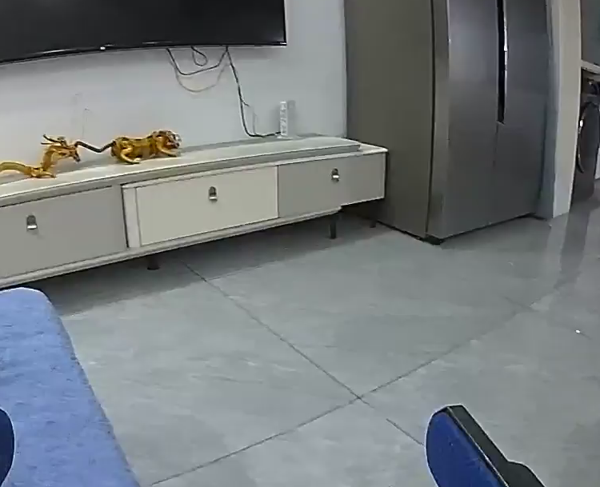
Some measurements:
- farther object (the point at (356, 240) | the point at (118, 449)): the point at (356, 240)
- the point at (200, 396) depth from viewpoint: 1.09 m
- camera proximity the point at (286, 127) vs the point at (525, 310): the point at (525, 310)
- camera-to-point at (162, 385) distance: 1.12 m
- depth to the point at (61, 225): 1.40 m
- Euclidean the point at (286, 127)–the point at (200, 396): 1.36 m
